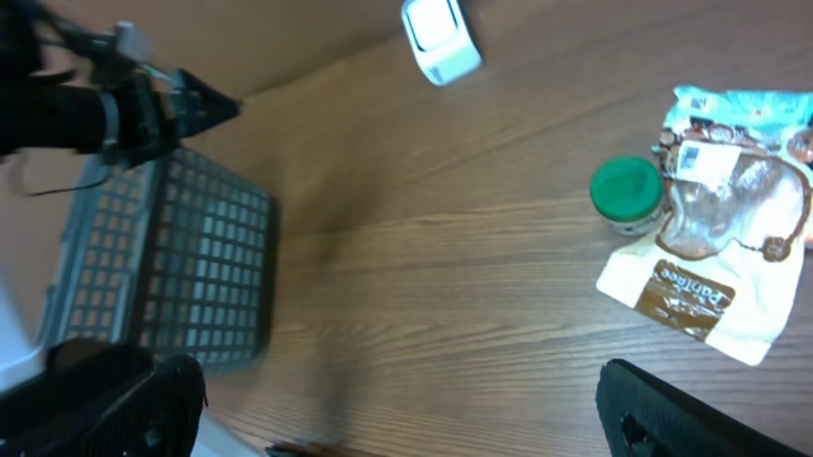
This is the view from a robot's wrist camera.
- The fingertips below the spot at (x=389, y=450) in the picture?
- No.
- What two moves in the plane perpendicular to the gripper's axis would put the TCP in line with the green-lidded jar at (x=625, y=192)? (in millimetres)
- To line the gripper up with the green-lidded jar at (x=625, y=192) in its own frame, it should move 220 mm to the right and 67 mm down.
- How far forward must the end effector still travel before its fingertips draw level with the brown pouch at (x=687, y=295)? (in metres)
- About 0.274 m along the axis.
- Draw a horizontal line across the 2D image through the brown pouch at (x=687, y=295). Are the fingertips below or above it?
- In the 2D image, the fingertips are below the brown pouch at (x=687, y=295).
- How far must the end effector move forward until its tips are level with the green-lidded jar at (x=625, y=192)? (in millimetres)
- 316 mm in the pointing direction.
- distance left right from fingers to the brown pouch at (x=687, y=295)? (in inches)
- My estimate is 11.1 in to the right.
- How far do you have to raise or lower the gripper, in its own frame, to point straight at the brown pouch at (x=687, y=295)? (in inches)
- In gripper coordinates, the vertical correction needed to align with the brown pouch at (x=687, y=295) is 6.3 in down.
